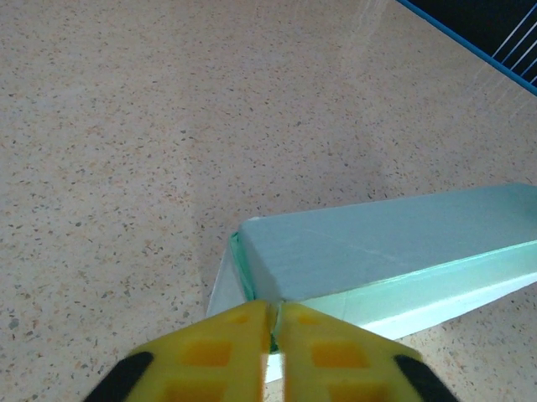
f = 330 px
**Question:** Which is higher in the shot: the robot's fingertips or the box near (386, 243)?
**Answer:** The box near (386, 243)

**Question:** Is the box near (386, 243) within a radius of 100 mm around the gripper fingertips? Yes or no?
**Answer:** Yes

